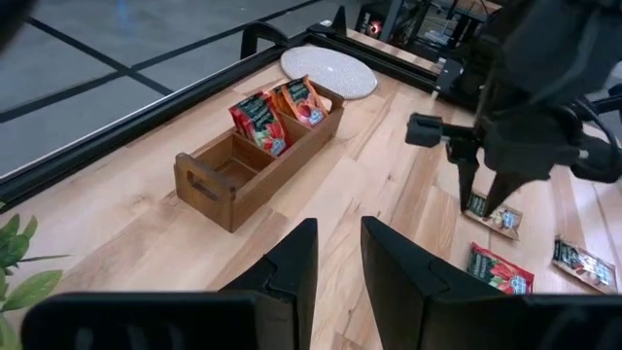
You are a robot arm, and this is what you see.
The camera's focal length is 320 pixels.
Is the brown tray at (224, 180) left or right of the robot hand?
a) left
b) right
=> a
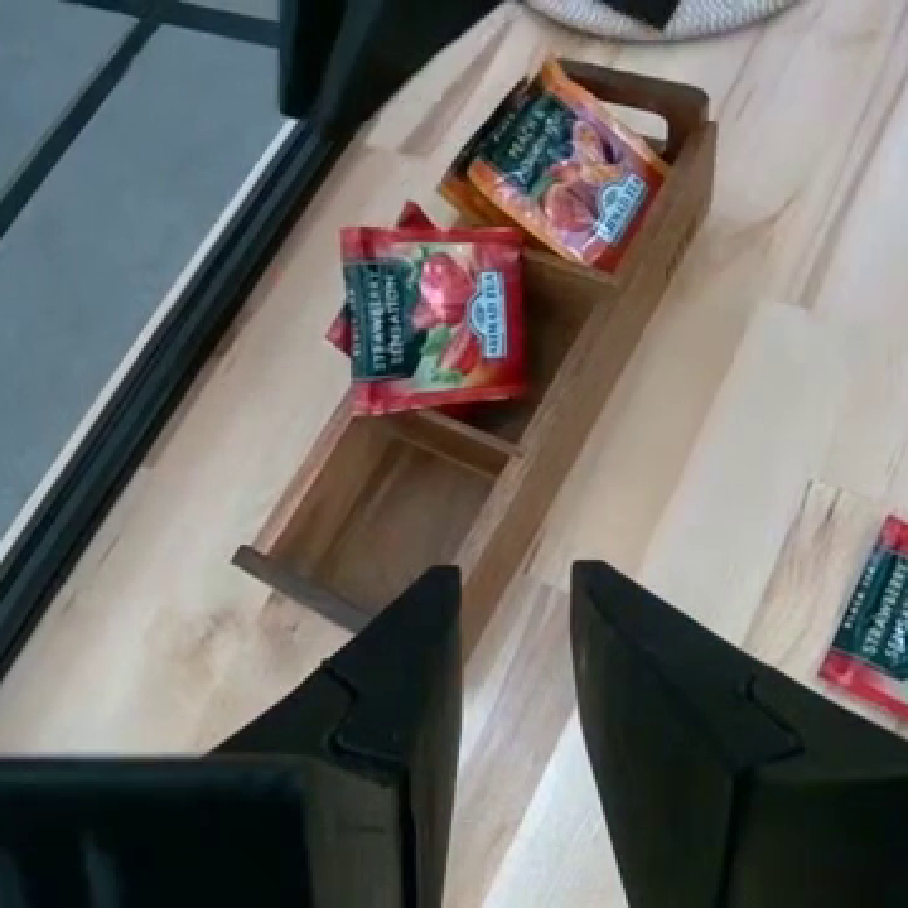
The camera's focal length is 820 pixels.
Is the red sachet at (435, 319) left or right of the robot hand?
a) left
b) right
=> a
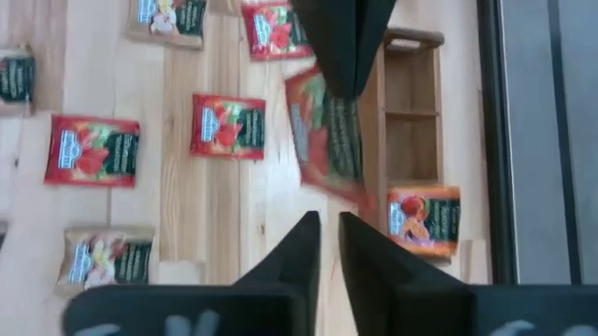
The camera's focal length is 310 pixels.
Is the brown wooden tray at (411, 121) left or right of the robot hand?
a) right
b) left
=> a
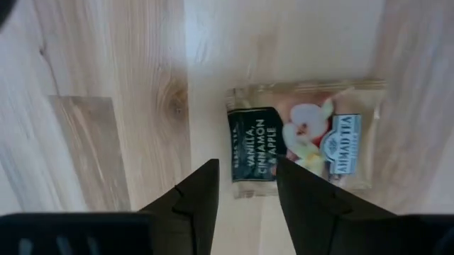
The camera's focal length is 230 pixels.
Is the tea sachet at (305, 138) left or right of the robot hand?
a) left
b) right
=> b
